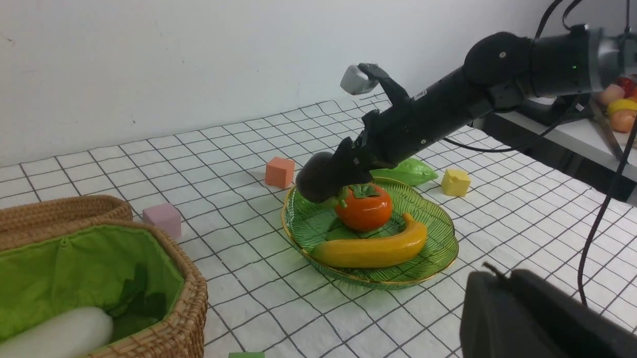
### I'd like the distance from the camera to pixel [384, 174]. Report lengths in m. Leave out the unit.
0.797

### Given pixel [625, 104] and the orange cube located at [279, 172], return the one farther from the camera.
pixel [625, 104]

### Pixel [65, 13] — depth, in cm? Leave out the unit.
64.5

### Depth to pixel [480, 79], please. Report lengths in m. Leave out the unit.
0.464

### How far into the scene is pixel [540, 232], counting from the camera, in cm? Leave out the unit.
75.9

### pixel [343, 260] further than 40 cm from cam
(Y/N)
Y

